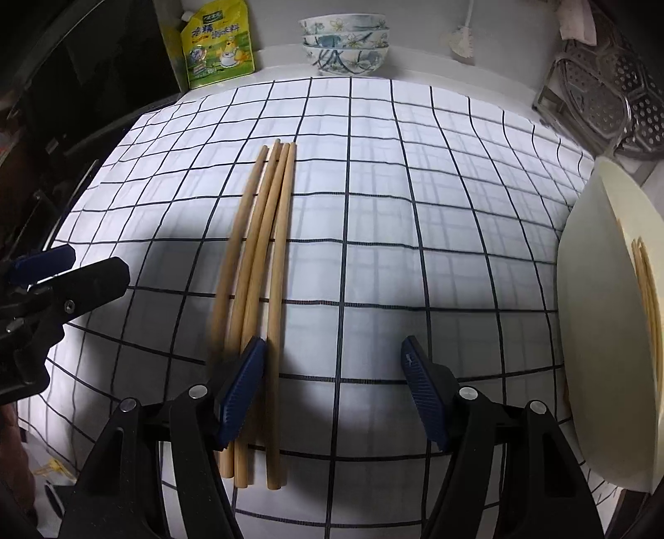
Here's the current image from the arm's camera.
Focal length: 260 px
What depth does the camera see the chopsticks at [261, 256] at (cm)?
Approximately 14.2cm.
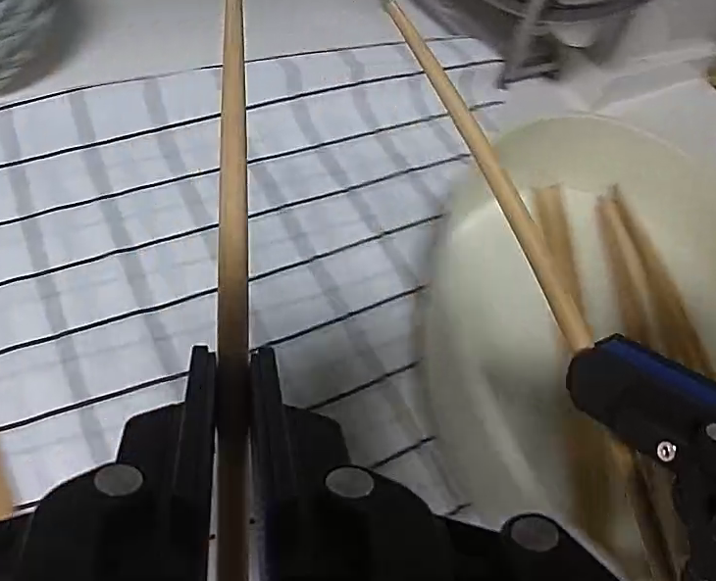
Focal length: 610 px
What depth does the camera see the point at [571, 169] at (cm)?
Approximately 37.4cm.
